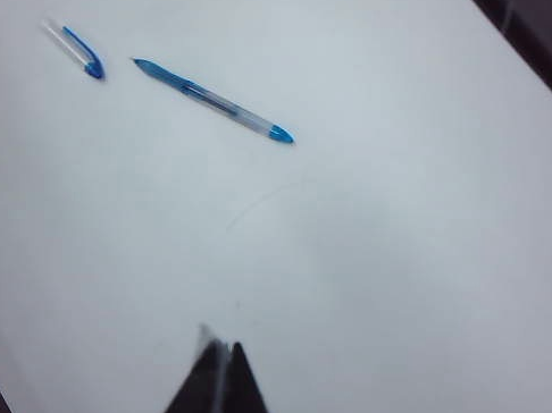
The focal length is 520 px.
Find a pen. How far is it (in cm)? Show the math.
Position in the image: (235, 112)
Edge pixels: (132, 59), (292, 142)
Size in pixels = √((292 − 132)² + (142 − 59)²) = 180 px
True size ≈ 13.9 cm
Depth = focal length × true size / size in pixels = 520 × 13.9 / 180 = 40.2 cm
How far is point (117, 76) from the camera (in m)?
0.397
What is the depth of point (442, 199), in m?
0.359
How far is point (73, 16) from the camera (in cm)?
40.8
